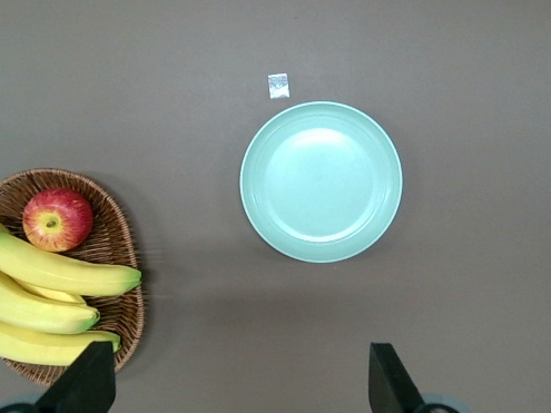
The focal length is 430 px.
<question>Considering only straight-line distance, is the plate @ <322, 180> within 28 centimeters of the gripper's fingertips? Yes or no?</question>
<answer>no</answer>
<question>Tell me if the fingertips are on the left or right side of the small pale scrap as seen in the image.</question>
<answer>left</answer>
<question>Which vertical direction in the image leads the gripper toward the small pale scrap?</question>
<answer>up</answer>
